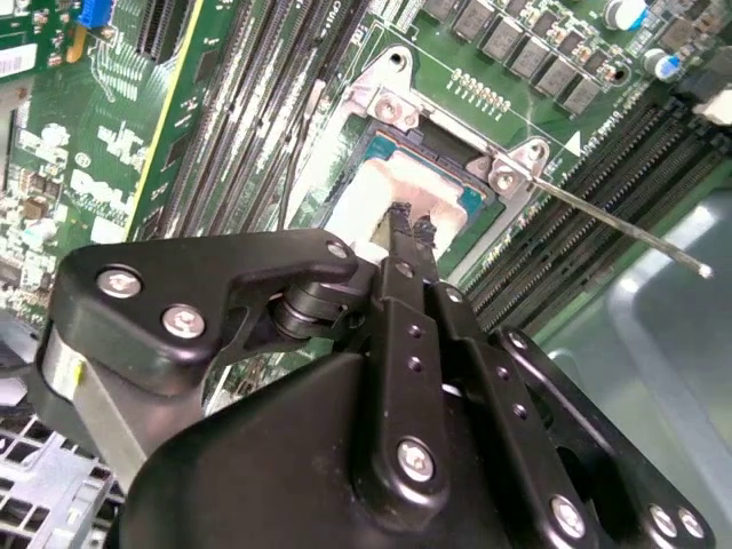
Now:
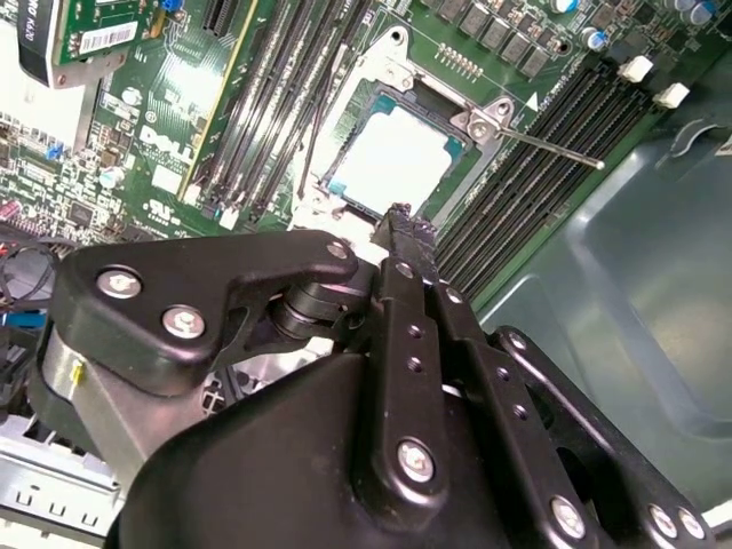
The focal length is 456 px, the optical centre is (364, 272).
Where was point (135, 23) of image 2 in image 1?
[32, 46]
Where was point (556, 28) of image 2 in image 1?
[610, 49]
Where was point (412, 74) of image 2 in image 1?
[417, 110]
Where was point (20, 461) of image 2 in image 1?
out of view
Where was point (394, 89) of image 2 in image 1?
[393, 128]
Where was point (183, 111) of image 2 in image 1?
[123, 153]
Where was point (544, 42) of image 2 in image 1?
[594, 69]
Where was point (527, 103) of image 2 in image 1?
[567, 145]
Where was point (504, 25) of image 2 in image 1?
[543, 47]
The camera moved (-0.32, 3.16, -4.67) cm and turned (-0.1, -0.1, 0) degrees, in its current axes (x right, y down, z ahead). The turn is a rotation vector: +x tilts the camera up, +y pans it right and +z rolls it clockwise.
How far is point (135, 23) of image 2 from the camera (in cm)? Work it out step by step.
In image 1: (32, 46)
Lens distortion: small
With the camera's turn undone = (32, 46) rotated by (0.1, 0.1, 0) degrees = (33, 45)
Disparity in x = 33 - 135 = -102 px
Pixels from centre = 33 - 364 = -331 px
Depth = (focal length * move right - pixels from centre * move ahead) / disparity = (456 * (-0.32) - (-331) * (-4.67)) / (-102) = (-145.92 - 1545.77) / (-102) = -1691.69 / (-102) = 16.6 cm
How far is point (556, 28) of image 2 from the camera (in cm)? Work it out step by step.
In image 1: (610, 49)
Lens distortion: small
With the camera's turn undone = (610, 49) rotated by (0.1, 0.1, 0) degrees = (611, 48)
Disparity in x = 611 - 556 = 55 px
Pixels from centre = 611 - 364 = 247 px
Depth = (focal length * move right - pixels from centre * move ahead) / disparity = (456 * (-0.32) - 247 * (-4.67)) / 55 = (-145.92 - (-1153.49)) / 55 = 1007.57 / 55 = 18.3 cm
